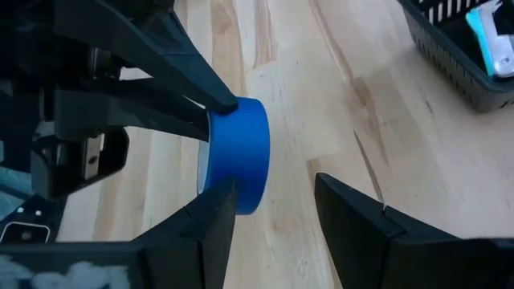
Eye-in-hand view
<question>left or right to line up w/ the blue roll at 234,153?</question>
<answer>Left</answer>
<question>depth of the blue roll at 234,153</question>
<answer>109 mm</answer>
